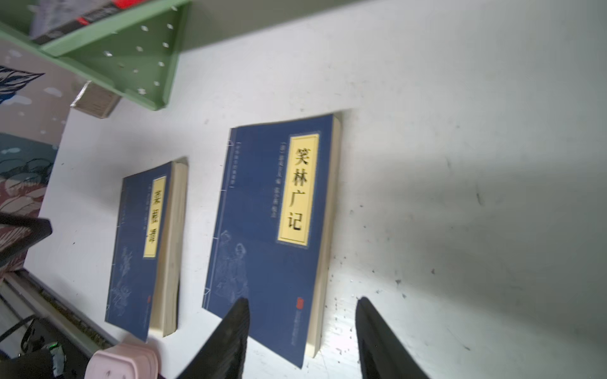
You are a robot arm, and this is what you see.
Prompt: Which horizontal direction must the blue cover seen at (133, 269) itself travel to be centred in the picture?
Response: right

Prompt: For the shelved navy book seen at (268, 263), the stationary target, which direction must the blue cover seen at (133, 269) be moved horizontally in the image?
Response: right

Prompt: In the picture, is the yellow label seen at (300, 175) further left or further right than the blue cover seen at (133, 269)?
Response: right

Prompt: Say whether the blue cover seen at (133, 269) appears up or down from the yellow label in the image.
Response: down

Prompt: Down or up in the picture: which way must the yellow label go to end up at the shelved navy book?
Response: down

